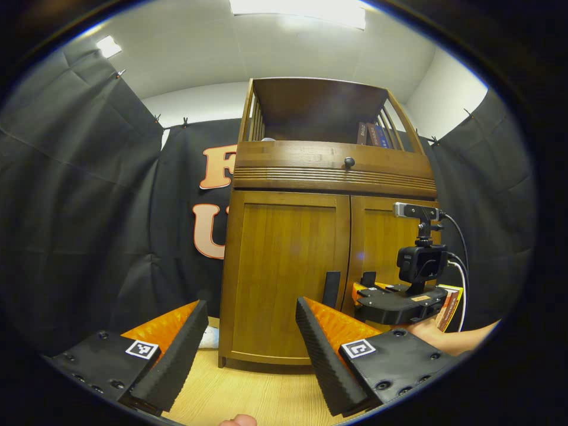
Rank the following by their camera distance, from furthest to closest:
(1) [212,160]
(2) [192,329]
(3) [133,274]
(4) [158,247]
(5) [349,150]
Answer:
1. (1) [212,160]
2. (4) [158,247]
3. (3) [133,274]
4. (5) [349,150]
5. (2) [192,329]

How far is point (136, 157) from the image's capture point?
789 mm

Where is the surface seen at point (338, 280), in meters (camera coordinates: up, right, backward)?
(-0.161, 0.122, -0.370)

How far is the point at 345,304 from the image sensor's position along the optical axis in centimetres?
38.5

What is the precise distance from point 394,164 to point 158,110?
211.9 cm

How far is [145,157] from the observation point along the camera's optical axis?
0.864m

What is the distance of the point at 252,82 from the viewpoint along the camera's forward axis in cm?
63.0

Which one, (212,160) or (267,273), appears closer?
(267,273)

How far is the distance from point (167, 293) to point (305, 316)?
1.071 meters

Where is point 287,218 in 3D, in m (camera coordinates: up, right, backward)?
(-0.015, 0.008, -0.438)

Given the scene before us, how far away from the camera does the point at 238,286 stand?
1.329 ft

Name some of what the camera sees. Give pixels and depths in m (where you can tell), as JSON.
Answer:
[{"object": "dark knob", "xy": [349, 161], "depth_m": 0.440}, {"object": "light wood floor", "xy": [252, 396]}, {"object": "wooden shoe cabinet", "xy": [323, 236], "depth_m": 0.427}]

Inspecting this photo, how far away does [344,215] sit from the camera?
435 mm

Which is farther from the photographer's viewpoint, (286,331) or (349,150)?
(349,150)

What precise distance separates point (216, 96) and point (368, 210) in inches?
70.63

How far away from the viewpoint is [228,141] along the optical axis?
1034 millimetres

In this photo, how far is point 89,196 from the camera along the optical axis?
0.487 m

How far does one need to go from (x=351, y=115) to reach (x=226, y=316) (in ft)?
3.385
